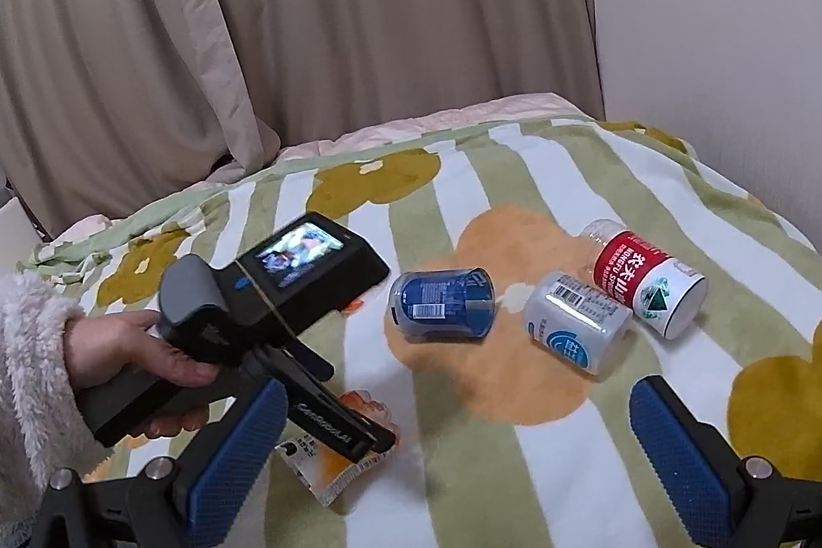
Depth of the blue can from the viewer?
1. 2.6 inches 2. 8.0 inches 3. 14.2 inches 4. 4.5 inches
Answer: 3. 14.2 inches
The blue can, length end to end?
1. 17.4 inches 2. 1.8 inches 3. 3.8 inches 4. 8.1 inches
Answer: 3. 3.8 inches
The striped blanket at column 519, row 537 is how far from the white container at column 571, row 318?
1. 3.6 inches 2. 6.5 inches
Answer: 2. 6.5 inches
Looking at this photo, what's the depth of the striped blanket?
1. 8.7 inches 2. 17.4 inches 3. 34.7 inches
Answer: 1. 8.7 inches
What's the grasp width for the blue can?
1. 1.4 inches 2. 2.4 inches
Answer: 2. 2.4 inches
